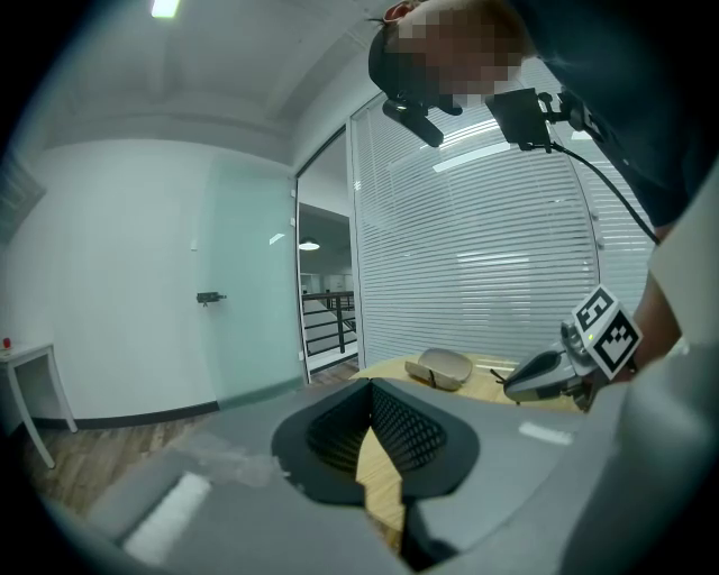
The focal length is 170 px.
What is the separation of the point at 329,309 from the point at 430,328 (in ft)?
5.476

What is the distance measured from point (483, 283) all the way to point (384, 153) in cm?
89.0

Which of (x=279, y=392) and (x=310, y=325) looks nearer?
(x=279, y=392)

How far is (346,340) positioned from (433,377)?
2341 mm

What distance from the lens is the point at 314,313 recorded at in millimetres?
2070

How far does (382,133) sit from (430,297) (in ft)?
3.398

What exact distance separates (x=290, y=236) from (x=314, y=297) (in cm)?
77.6

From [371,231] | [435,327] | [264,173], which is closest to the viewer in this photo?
[435,327]

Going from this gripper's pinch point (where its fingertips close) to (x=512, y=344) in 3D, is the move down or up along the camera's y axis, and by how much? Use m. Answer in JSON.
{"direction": "down", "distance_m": 0.150}

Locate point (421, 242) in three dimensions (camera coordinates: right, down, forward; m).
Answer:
(0.262, -0.220, 0.741)

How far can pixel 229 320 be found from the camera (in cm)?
117.1

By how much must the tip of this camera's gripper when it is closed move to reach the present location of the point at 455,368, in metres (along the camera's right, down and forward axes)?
(0.242, 0.167, 0.301)

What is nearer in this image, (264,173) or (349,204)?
(349,204)

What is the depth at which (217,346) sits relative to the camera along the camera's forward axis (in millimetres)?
1078

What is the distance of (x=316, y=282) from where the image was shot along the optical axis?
2.360 m

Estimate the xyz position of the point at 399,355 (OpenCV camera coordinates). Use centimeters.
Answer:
(17.8, 34.1, 83.2)

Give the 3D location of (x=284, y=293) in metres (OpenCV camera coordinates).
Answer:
(-0.773, 0.039, 1.538)

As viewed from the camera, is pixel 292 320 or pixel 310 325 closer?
pixel 292 320

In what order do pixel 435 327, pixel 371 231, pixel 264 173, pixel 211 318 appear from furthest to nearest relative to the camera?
pixel 264 173
pixel 211 318
pixel 371 231
pixel 435 327

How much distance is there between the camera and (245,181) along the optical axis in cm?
126.1

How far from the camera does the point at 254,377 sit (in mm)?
1253

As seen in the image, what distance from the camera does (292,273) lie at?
160.9cm

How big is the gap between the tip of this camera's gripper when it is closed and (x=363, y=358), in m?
0.956

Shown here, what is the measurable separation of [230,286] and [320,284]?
4.304 feet

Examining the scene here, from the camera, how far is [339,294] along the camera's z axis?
2389 mm

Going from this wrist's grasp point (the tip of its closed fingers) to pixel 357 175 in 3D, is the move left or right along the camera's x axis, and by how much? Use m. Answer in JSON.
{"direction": "left", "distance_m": 0.054}

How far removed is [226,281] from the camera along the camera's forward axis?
1.171 metres
